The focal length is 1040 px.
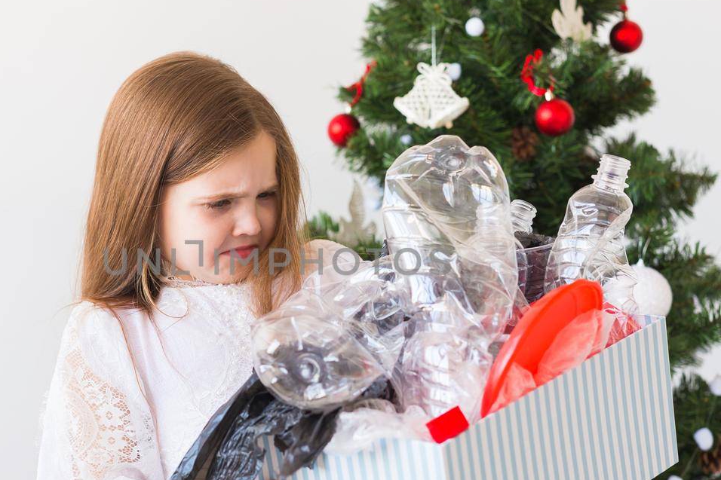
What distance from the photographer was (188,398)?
3.70ft

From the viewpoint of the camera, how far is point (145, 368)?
1138 millimetres

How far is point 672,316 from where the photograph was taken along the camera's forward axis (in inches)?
66.7

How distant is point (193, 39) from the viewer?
2121mm

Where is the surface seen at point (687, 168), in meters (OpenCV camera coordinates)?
(0.72, -0.16, 2.35)

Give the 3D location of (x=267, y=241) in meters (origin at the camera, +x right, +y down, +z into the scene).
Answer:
(-0.11, 0.00, 1.22)

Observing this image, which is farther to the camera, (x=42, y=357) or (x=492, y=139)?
(x=42, y=357)

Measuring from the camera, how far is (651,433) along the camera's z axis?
1.01 m

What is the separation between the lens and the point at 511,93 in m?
1.68

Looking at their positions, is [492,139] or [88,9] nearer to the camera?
[492,139]

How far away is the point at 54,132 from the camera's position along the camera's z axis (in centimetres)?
201

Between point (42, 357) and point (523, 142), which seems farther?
point (42, 357)

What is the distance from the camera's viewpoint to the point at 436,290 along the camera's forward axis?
3.05 feet

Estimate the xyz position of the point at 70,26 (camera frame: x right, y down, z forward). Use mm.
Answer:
(-572, -422, 2014)

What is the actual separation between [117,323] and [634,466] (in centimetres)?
56

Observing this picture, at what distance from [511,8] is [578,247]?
69cm

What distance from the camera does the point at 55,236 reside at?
80.0 inches

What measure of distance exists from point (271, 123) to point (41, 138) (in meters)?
0.94

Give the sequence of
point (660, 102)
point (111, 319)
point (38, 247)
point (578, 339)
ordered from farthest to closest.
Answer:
point (660, 102) → point (38, 247) → point (111, 319) → point (578, 339)

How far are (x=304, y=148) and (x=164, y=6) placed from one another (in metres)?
0.42

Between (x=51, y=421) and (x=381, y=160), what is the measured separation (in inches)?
32.0

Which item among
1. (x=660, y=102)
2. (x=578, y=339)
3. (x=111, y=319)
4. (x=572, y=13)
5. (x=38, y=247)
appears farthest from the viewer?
(x=660, y=102)

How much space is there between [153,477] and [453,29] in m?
0.92
